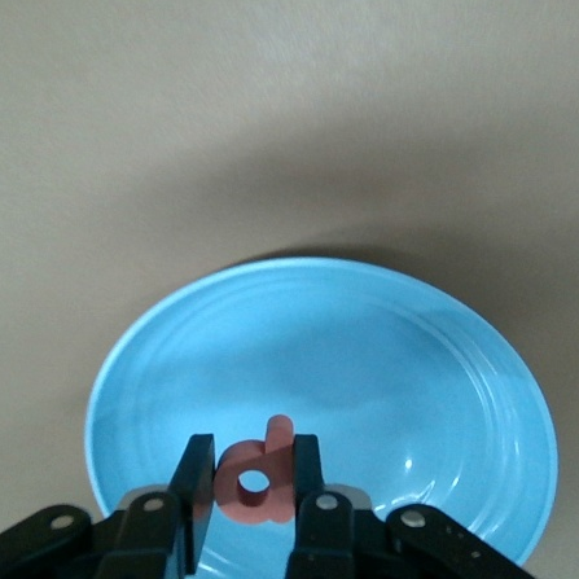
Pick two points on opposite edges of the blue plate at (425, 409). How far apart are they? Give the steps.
True size: about 17.7 cm
Edges: (99, 372), (552, 425)
Apparent size = sqrt((552 - 99)^2 + (425 - 372)^2) = 456 px
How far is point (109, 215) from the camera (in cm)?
20.8
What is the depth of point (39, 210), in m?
0.210
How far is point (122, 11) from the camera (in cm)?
18.3
